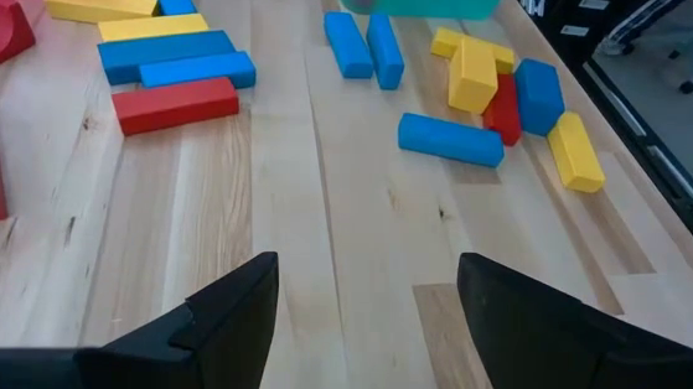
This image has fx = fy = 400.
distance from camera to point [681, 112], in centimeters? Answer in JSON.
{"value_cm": 205.2}
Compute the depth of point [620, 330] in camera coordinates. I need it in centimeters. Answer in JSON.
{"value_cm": 6.6}
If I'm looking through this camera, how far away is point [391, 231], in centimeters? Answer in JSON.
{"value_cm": 24.6}
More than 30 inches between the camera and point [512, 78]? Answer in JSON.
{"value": false}
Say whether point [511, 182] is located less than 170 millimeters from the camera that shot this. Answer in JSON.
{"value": false}
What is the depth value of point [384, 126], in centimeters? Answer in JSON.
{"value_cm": 30.3}
